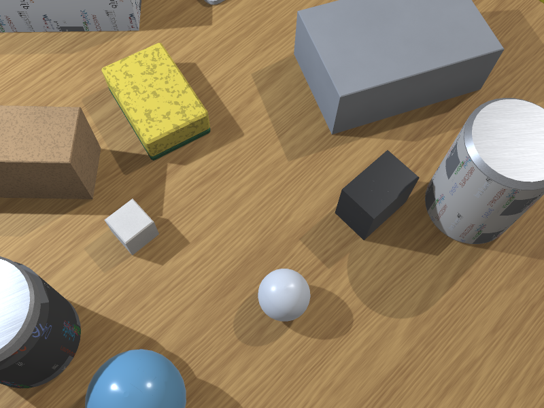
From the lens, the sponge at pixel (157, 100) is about 48.9 cm away.
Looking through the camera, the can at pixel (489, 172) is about 37.9 cm away.
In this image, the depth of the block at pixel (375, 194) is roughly 44.0 cm.
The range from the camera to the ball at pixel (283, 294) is 41.1 cm.
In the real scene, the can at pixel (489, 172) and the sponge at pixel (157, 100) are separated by 27.7 cm, point to point.
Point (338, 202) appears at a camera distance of 46.2 cm.
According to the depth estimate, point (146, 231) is 44.9 cm from the camera.
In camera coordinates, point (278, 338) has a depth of 43.7 cm.
